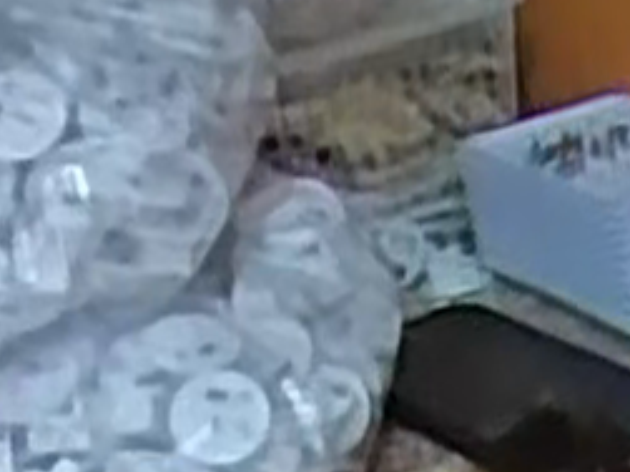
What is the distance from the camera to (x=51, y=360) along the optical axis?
694 mm

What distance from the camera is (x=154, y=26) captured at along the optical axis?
708mm

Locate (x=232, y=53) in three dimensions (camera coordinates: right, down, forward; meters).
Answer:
(-0.029, -0.065, 0.729)

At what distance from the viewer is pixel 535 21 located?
39.79 inches

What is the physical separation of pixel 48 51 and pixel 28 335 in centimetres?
9.6

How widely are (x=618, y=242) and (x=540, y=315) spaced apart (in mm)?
55

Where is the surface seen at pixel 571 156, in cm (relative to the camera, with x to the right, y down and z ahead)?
(11.1, -3.5, 86.6)

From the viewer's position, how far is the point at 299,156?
0.900 meters

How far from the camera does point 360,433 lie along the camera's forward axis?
711mm

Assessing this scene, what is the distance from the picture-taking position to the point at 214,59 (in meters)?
0.716

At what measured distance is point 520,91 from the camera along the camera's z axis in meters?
1.015

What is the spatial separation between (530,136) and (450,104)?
7.4cm

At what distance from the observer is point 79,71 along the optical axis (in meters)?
0.675

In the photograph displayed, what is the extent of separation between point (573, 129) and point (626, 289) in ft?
0.318

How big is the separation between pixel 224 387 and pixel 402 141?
0.275 m

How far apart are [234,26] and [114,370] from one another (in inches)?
5.35

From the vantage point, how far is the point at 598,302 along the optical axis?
0.819 meters

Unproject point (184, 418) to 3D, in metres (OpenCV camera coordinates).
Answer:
(-0.044, 0.061, 0.676)
